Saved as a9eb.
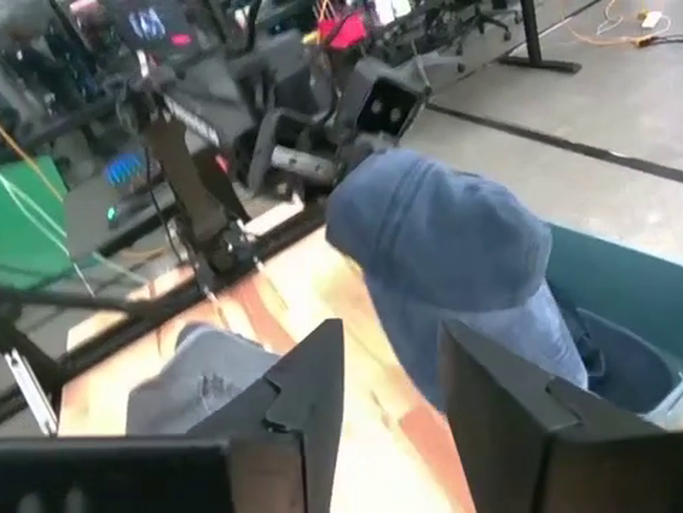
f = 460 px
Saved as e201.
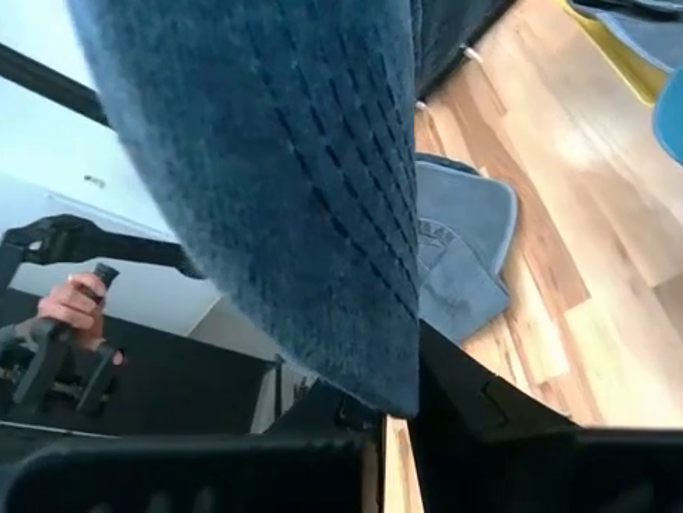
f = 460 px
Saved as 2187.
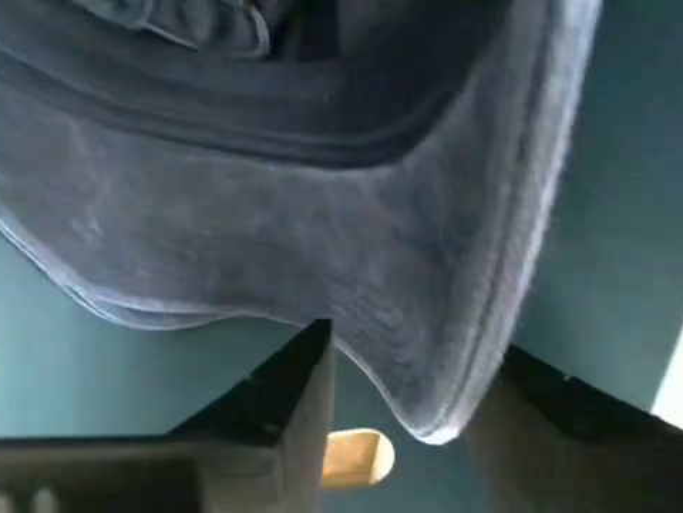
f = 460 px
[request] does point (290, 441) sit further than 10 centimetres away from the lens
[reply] no
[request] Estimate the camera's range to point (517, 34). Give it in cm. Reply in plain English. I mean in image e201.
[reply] The distance between the camera and point (517, 34) comes out to 61.5 centimetres.
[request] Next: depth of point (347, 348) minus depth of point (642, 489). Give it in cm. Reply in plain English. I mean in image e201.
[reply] The range offset of point (347, 348) beyond point (642, 489) is 3.3 centimetres.
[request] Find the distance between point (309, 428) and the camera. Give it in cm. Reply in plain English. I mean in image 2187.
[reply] The distance between the lens and point (309, 428) is 7.4 centimetres.
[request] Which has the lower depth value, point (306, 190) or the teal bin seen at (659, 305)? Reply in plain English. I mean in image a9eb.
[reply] Looking at point (306, 190) and the teal bin seen at (659, 305), what sits nearer the lens is point (306, 190).
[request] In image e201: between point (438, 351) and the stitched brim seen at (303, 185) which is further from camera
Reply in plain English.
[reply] For point (438, 351) versus the stitched brim seen at (303, 185), the deeper object is point (438, 351).
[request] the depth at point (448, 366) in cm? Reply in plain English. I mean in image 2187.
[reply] From where the picture was taken, point (448, 366) is about 9.8 centimetres away.
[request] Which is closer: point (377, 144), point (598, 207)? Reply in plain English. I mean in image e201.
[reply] Weighing point (377, 144) against point (598, 207) for camera distance, the nearer is point (377, 144).
